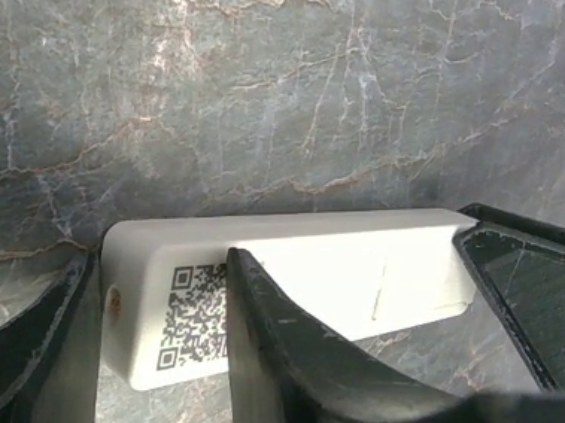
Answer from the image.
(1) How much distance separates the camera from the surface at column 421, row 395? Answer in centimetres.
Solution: Its depth is about 7.4 centimetres.
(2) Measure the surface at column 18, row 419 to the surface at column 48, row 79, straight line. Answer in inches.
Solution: Roughly 3.0 inches.
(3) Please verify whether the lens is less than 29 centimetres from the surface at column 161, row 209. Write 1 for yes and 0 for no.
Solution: 1
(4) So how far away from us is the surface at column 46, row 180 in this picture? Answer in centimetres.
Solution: 12.9 centimetres.
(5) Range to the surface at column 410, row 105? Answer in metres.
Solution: Roughly 0.208 metres.
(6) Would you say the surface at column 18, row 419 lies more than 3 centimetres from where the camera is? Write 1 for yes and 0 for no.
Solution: 1
